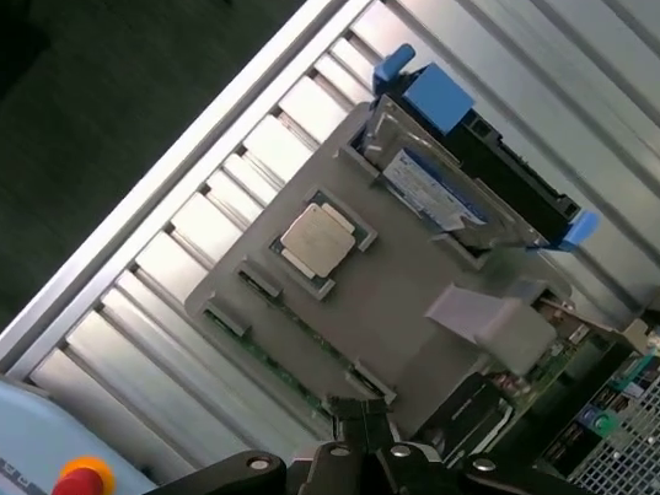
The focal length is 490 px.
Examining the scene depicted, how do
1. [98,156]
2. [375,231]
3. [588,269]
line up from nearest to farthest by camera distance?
[375,231]
[588,269]
[98,156]

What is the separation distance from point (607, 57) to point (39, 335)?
19.21 inches

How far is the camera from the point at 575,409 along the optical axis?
13.87 inches

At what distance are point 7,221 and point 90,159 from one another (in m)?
0.257

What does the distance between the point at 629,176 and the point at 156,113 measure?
1.111 m

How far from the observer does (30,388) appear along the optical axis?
33.8 centimetres

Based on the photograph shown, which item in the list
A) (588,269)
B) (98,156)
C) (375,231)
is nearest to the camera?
(375,231)

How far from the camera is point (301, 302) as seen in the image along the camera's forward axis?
1.179 feet

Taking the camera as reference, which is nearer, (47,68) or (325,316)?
(325,316)

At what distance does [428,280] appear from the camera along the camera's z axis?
0.362 metres

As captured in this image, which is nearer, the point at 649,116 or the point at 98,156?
the point at 649,116

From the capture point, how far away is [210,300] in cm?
34.4

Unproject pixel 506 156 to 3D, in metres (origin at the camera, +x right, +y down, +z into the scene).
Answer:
(0.079, -0.040, 0.215)

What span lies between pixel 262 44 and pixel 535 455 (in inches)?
45.14

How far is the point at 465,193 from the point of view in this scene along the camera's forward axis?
23.6 centimetres

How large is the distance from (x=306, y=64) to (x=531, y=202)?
0.224m

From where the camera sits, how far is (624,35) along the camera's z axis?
375mm

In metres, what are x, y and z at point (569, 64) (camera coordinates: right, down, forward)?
(0.187, -0.142, 0.375)

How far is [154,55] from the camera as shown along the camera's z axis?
4.027 feet

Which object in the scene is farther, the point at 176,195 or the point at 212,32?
the point at 212,32

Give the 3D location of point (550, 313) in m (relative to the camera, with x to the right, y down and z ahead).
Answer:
(0.146, 0.044, 0.316)

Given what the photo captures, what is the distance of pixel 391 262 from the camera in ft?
1.185
